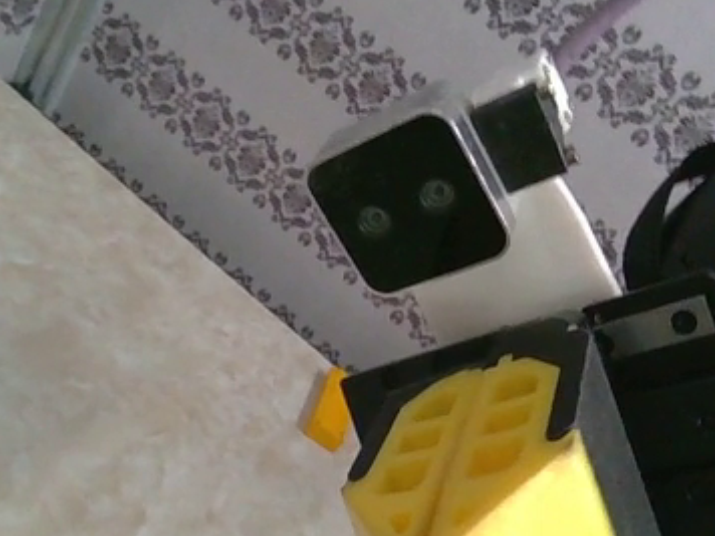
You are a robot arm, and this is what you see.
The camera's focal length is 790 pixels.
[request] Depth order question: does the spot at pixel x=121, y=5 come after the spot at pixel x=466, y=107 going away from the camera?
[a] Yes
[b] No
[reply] a
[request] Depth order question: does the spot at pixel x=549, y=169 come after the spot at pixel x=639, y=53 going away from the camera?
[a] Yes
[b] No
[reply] b
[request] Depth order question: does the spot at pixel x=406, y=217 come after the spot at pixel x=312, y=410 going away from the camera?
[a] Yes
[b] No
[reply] b
